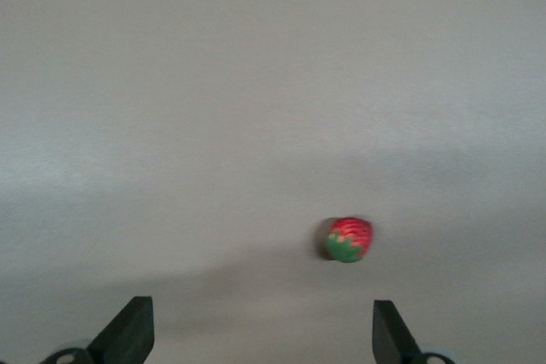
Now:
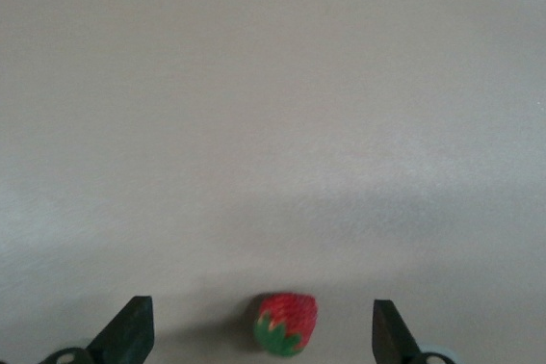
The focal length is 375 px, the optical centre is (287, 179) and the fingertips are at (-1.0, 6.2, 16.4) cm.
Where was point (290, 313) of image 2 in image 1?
[354, 232]
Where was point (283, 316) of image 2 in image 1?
[348, 233]
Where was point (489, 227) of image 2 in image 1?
[518, 177]
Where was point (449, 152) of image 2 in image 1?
[488, 113]
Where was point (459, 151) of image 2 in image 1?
[497, 112]
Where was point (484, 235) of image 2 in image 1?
[513, 183]
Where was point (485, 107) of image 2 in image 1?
[525, 74]
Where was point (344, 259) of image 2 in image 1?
[395, 196]
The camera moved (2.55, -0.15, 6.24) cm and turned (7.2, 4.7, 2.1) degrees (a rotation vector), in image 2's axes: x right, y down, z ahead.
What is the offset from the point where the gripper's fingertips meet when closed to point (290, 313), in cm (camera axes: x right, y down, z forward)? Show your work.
In image 1: (354, 232)
Lens distortion: small
Without the rotation = (354, 232) rotated by (-7.2, -4.7, -2.1) degrees = (327, 278)
Shift in x = 327 − 290 = 37 px
Pixels from centre = 327 − 287 = 40 px
Depth = (focal length × move right − pixels from centre × move ahead) ÷ shift = (375 × 2.55 − 40 × 6.24) ÷ 37 = (956.25 − 249.6) ÷ 37 = 706.65 ÷ 37 = 19.1 cm
Right of the camera = (x − centre x) × depth ÷ focal length = (290 − 287) × 19.1 ÷ 375 = 0.2 cm
Down from the camera = (y − centre y) × depth ÷ focal length = (313 − 179) × 19.1 ÷ 375 = 6.8 cm
Offset = (right, down, depth) − fingertips = (0.2, 6.8, 19.1) − (-1.0, 6.2, 16.4) = (1.2, 0.6, 2.7) cm
Between the fingers? no
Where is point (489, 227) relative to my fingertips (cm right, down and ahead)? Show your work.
In image 1: (518, 177)
Lens distortion: small, but the shift is too small to rely on once the turn is undone
Depth by eye ≈ 24.6 cm
Right of the camera ≈ 13.4 cm
Down from the camera ≈ 3.2 cm
Offset = (right, down, depth) − fingertips = (13.4, 3.2, 24.6) − (-1.0, 6.2, 16.4) = (14.4, -3.0, 8.2) cm
Between the fingers? no
